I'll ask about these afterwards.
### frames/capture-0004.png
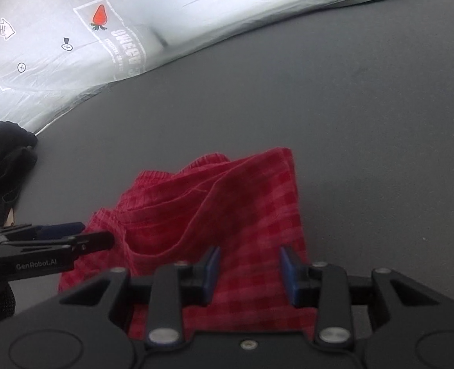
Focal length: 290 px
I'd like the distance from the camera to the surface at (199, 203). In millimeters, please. 190
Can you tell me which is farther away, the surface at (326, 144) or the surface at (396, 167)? surface at (326, 144)
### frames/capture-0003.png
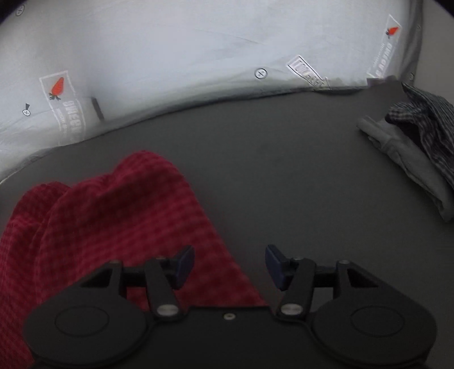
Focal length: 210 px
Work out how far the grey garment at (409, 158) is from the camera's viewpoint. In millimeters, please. 255
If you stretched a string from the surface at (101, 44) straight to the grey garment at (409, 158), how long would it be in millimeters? 581
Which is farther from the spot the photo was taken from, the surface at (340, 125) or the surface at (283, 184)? surface at (340, 125)
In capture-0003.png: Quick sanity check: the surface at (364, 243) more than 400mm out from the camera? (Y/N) N.
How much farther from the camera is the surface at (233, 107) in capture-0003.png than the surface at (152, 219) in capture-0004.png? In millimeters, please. 229
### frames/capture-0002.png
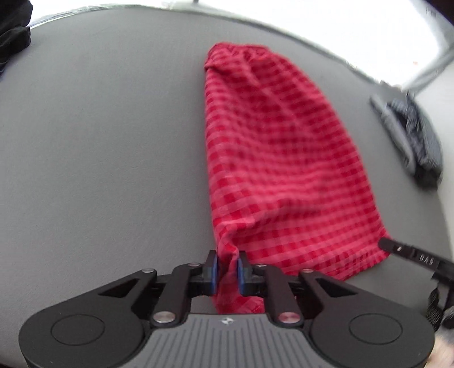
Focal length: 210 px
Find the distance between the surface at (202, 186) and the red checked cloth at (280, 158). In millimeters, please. 96
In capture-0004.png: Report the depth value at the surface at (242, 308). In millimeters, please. 151
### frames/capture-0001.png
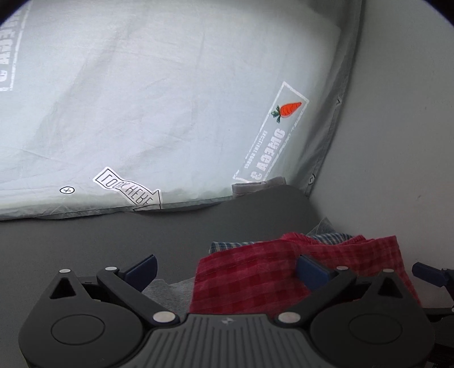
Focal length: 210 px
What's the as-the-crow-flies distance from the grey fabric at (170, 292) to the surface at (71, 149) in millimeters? 261
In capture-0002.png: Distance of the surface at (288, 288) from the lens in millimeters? 78
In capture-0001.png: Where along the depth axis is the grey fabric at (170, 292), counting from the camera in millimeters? 244
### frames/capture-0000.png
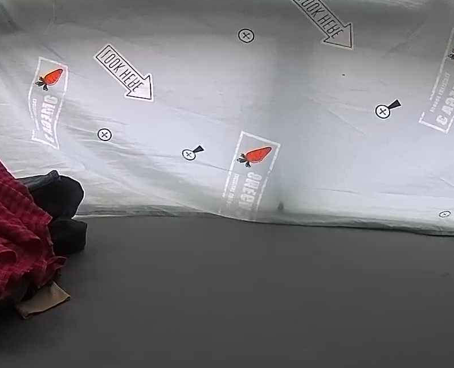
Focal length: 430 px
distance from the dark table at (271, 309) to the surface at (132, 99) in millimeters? 520
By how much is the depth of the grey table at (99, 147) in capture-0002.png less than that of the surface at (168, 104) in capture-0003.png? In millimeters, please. 239
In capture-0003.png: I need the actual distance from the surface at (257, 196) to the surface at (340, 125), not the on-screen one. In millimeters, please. 254
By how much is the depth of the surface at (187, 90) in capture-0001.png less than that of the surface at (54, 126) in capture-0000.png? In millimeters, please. 637
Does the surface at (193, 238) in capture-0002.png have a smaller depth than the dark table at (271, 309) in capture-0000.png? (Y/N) Y.
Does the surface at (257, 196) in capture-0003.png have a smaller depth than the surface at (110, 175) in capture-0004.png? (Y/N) Y.
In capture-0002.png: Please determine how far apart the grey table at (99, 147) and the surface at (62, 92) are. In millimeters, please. 131
